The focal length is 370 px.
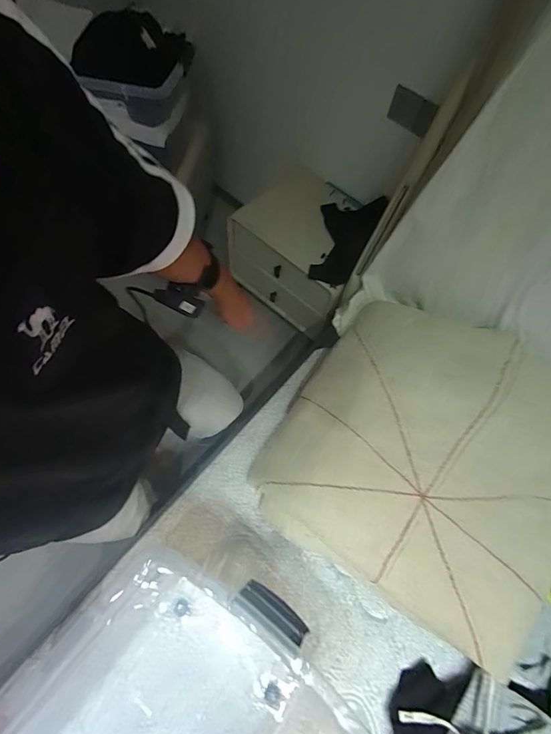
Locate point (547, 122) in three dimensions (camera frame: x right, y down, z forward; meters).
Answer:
(0.532, -0.478, 0.693)

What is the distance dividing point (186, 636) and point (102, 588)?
20.0 cm

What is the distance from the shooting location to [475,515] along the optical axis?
0.76m

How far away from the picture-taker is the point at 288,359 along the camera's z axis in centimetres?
152.2

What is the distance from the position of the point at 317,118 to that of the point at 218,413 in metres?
1.01

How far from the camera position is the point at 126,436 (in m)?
0.39

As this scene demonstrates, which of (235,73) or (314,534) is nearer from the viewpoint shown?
(314,534)

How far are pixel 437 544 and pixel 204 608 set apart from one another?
494 mm

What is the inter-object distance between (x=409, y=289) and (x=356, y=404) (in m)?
0.39

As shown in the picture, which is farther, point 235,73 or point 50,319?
point 235,73

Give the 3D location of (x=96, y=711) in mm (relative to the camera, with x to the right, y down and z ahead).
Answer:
(-326, 632, 717)

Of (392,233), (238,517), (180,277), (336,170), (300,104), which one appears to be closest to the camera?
(180,277)

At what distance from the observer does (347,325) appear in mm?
1033

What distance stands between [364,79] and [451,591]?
48.93 inches

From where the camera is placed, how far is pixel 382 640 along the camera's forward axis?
794mm

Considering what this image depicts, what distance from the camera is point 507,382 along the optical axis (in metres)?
0.80

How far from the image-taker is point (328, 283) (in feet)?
3.86

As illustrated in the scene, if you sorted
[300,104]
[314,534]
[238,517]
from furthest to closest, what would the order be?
1. [300,104]
2. [238,517]
3. [314,534]

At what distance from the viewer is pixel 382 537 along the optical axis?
2.427 ft

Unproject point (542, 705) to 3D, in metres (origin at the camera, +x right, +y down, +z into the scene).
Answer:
(0.528, 0.668, 0.734)

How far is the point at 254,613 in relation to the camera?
0.56 m

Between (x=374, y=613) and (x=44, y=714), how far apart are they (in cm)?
64.7

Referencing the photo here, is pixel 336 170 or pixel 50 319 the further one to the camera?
pixel 336 170
